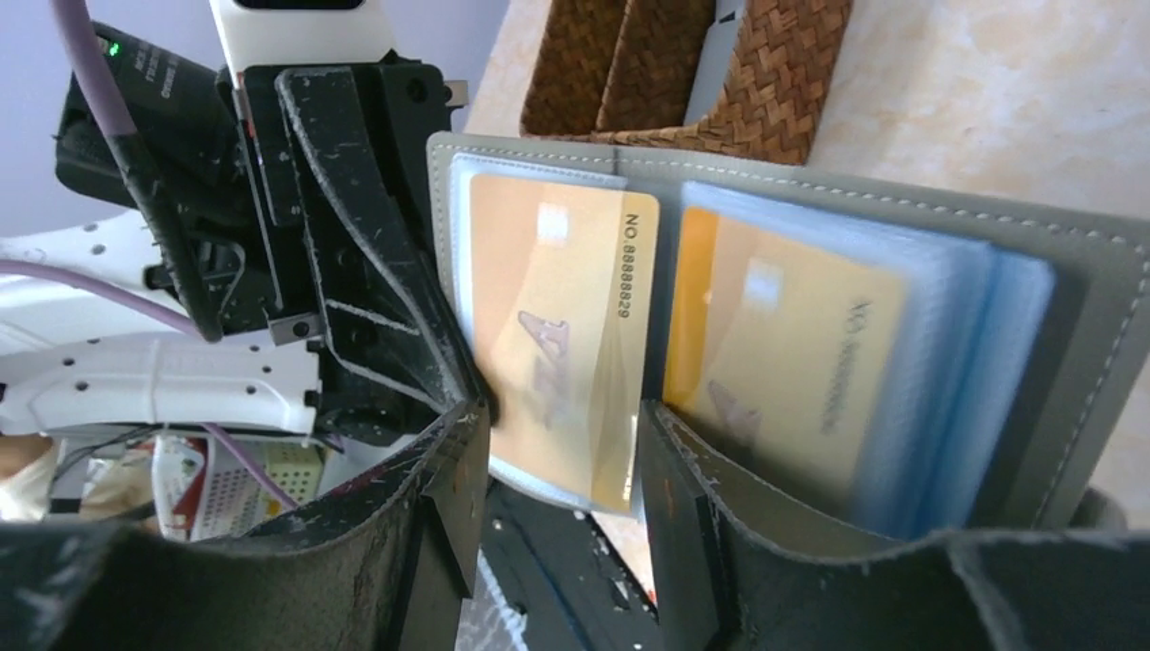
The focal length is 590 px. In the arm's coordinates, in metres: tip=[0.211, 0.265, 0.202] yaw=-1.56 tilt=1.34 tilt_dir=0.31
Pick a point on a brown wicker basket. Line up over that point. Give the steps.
Brown wicker basket: pixel (609, 94)
Spot straight below the gripper: (578, 413)
Error right in the image ≈ -0.090 m (as if seen from straight overhead; perspective puts the point's pixel right of the landing spot)
Error up in the image ≈ 0.214 m
Image right, in the arm's axes = (cos(yaw), sin(yaw)) = (cos(-1.56), sin(-1.56)) = (0.011, -1.000)
Image up, in the arm's axes = (-sin(yaw), cos(yaw)) = (1.000, 0.011)
Move = error right × image right + error up × image up = -0.090 × (0.011, -1.000) + 0.214 × (1.000, 0.011) = (0.213, 0.092) m
Target = tip + move = (0.211, 0.265) + (0.213, 0.092) = (0.424, 0.357) m
Distance to move = √(0.213² + 0.092²) = 0.232 m
Lined up to begin with (within 0.02 m)? 0.232 ≥ 0.02, so no
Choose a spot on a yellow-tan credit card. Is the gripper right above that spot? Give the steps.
Yellow-tan credit card: pixel (560, 236)
Spot straight below the gripper: (578, 413)
Error right in the image ≈ 0.015 m (as if seen from straight overhead; perspective puts the point's pixel left of the landing spot)
Error up in the image ≈ 0.039 m
Image right, in the arm's axes = (cos(yaw), sin(yaw)) = (cos(-1.56), sin(-1.56)) = (0.011, -1.000)
Image up, in the arm's axes = (-sin(yaw), cos(yaw)) = (1.000, 0.011)
Move = error right × image right + error up × image up = 0.015 × (0.011, -1.000) + 0.039 × (1.000, 0.011) = (0.039, -0.015) m
Target = tip + move = (0.211, 0.265) + (0.039, -0.015) = (0.250, 0.250) m
Distance to move = √(0.039² + (-0.015)²) = 0.042 m
Lined up (within 0.02 m)? 0.042 ≥ 0.02, so no
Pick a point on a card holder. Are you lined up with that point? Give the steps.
Card holder: pixel (1084, 366)
Spot straight below the gripper: (578, 413)
Error right in the image ≈ 0.100 m
Error up in the image ≈ -0.005 m (as if seen from straight overhead; perspective puts the point's pixel above the landing spot)
Image right, in the arm's axes = (cos(yaw), sin(yaw)) = (cos(-1.56), sin(-1.56)) = (0.011, -1.000)
Image up, in the arm's axes = (-sin(yaw), cos(yaw)) = (1.000, 0.011)
Move = error right × image right + error up × image up = 0.100 × (0.011, -1.000) + (-0.005) × (1.000, 0.011) = (-0.004, -0.100) m
Target = tip + move = (0.211, 0.265) + (-0.004, -0.100) = (0.207, 0.165) m
Distance to move = √((-0.004)² + (-0.100)²) = 0.100 m
Lined up (within 0.02 m)? 0.100 ≥ 0.02, so no
